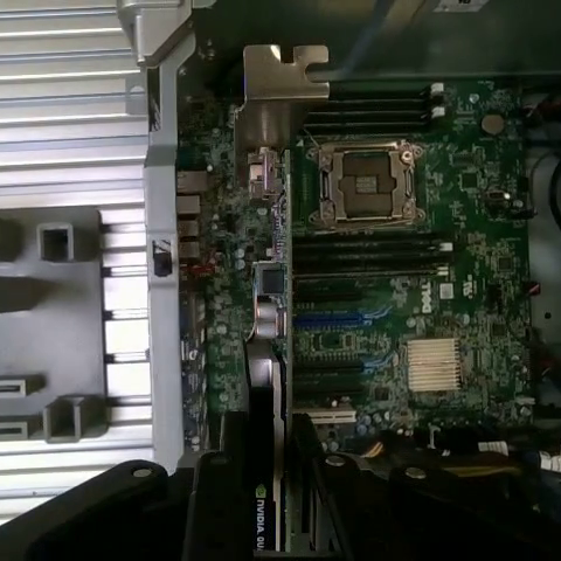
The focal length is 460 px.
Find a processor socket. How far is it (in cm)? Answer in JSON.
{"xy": [367, 180], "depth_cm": 39.7}
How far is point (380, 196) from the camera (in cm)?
39.6
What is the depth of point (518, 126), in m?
0.401
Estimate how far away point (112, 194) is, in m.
0.419
